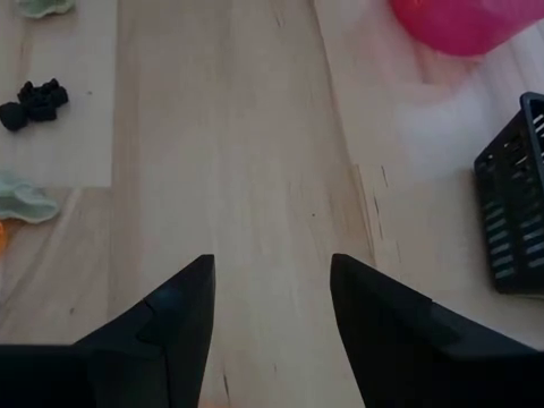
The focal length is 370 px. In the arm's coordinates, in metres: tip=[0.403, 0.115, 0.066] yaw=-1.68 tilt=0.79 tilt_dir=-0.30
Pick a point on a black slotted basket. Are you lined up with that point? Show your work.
Black slotted basket: at (535, 163)
Where the gripper would land, going straight down: (227, 306)
Error right in the picture ≈ 0.147 m
Error up in the picture ≈ 0.066 m
Picture right, in the arm's axes = (cos(yaw), sin(yaw)) = (cos(-1.68), sin(-1.68)) = (-0.109, -0.994)
Picture up, in the arm's axes = (-sin(yaw), cos(yaw)) = (0.994, -0.109)
Move = error right × picture right + error up × picture up = 0.147 × (-0.109, -0.994) + 0.066 × (0.994, -0.109) = (0.050, -0.153) m
Goal = tip + move = (0.403, 0.115) + (0.050, -0.153) = (0.453, -0.038) m
Length of the move = √(0.050² + (-0.153)²) = 0.161 m
Lined up (within 0.02 m)? 0.161 ≥ 0.02, so no
